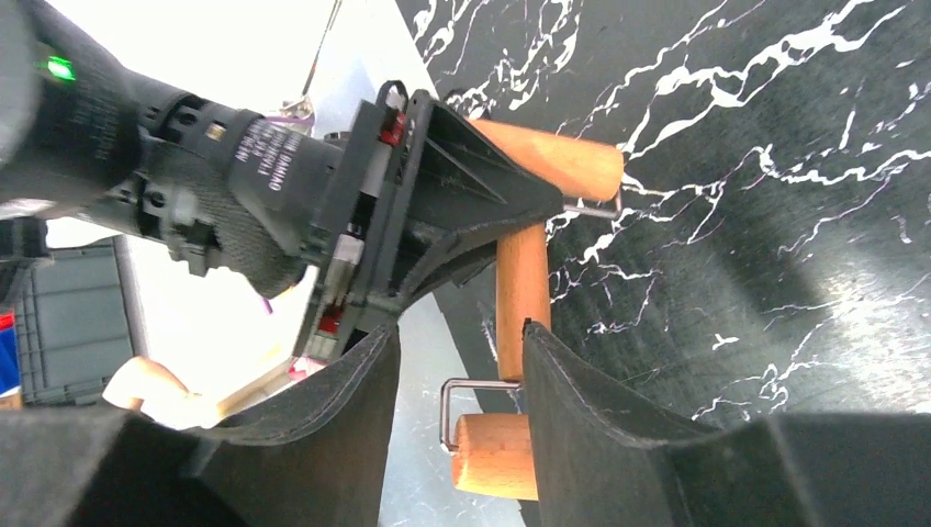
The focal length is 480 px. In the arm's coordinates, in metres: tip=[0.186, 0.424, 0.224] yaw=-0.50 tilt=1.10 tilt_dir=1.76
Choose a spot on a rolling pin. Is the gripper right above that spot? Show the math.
Rolling pin: at (580, 165)
Where the gripper would land: (723, 271)
Offset right in the picture ~ -0.036 m
Offset up in the picture ~ 0.059 m
Picture right, in the arm's axes = (cos(yaw), sin(yaw)) = (cos(-0.50), sin(-0.50)) = (0.878, -0.479)
Picture up, in the arm's axes = (-sin(yaw), cos(yaw)) = (0.479, 0.878)
Move = offset right * picture right + offset up * picture up = -0.036 * (0.878, -0.479) + 0.059 * (0.479, 0.878) = (-0.003, 0.069) m
Goal = tip + move = (0.186, 0.424) + (-0.003, 0.069) = (0.183, 0.493) m
Distance to move = sqrt((-0.003)**2 + 0.069**2) = 0.069 m
Lined up (within 0.02 m)? 0.069 >= 0.02, so no
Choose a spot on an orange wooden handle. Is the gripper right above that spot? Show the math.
Orange wooden handle: at (493, 460)
Where the gripper would land: (723, 271)
Offset right in the picture ~ 0.003 m
Offset up in the picture ~ -0.051 m
Picture right, in the arm's axes = (cos(yaw), sin(yaw)) = (cos(-0.50), sin(-0.50)) = (0.878, -0.479)
Picture up, in the arm's axes = (-sin(yaw), cos(yaw)) = (0.479, 0.878)
Move = offset right * picture right + offset up * picture up = 0.003 * (0.878, -0.479) + (-0.051) * (0.479, 0.878) = (-0.022, -0.046) m
Goal = tip + move = (0.186, 0.424) + (-0.022, -0.046) = (0.164, 0.378) m
Distance to move = sqrt((-0.022)**2 + (-0.046)**2) = 0.051 m
Lined up (within 0.02 m)? 0.051 >= 0.02, so no
